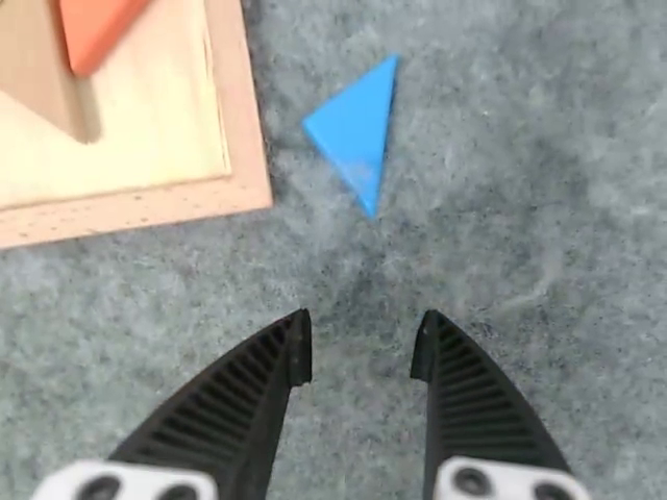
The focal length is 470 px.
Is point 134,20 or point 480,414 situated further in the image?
point 134,20

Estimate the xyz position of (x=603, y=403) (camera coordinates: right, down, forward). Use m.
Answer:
(0.091, 0.053, 0.158)

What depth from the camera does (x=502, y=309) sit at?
0.152 m

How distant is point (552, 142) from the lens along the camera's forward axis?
0.151 m

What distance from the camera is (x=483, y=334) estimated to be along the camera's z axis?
0.152 meters

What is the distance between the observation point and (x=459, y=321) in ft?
0.495

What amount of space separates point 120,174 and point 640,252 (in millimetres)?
165

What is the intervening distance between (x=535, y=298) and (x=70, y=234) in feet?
0.466

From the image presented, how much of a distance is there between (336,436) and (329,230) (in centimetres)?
6.5

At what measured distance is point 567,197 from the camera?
0.152m

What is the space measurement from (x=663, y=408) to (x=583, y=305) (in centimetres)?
4.7

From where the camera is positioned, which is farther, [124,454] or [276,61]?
[276,61]

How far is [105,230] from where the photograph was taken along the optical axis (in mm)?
134

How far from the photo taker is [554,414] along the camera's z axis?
156mm

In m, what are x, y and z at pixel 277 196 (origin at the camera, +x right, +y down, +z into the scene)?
(-0.016, -0.015, 0.144)

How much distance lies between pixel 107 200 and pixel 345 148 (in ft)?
0.228

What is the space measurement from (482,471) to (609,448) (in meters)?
0.115

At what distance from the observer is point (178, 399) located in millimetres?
92

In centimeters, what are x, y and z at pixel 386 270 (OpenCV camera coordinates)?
(1.8, 0.8, 14.8)

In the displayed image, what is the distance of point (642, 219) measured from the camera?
0.510 feet

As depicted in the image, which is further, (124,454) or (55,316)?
(55,316)
